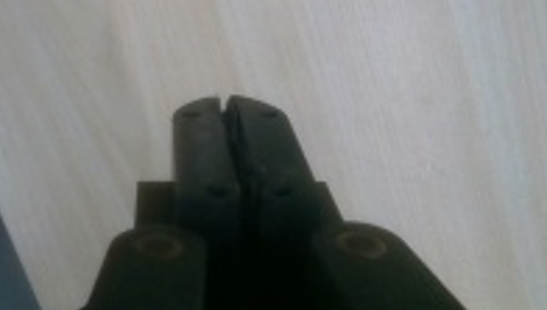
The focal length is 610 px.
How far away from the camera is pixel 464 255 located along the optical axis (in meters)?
0.268

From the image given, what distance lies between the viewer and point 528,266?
27.5 cm

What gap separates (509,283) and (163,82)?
166 mm

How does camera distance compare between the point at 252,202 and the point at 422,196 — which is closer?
the point at 252,202

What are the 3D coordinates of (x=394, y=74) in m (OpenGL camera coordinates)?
(0.045, 0.031, -0.239)

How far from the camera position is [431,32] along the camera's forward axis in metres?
0.236

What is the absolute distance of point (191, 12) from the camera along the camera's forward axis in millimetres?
220

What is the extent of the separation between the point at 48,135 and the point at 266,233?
6.59 inches

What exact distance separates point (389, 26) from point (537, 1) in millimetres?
55

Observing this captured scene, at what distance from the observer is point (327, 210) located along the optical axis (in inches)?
3.37

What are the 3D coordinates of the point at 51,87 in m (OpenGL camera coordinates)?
(-0.084, 0.025, -0.220)

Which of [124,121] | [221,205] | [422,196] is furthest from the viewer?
[422,196]

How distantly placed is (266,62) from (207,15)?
0.094 feet

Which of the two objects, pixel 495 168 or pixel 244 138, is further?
pixel 495 168

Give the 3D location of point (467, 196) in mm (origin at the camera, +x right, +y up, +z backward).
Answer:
(76, -16, -260)

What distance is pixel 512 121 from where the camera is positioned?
25.3 cm

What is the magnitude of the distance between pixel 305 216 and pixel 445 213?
191 millimetres

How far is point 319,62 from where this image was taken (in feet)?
0.765

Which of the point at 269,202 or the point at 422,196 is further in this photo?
the point at 422,196

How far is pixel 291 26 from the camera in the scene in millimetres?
227

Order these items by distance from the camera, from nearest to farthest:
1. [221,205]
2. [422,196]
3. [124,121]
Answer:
1. [221,205]
2. [124,121]
3. [422,196]

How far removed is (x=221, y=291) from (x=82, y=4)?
16.2cm

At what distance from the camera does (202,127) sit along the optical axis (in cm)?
9.7
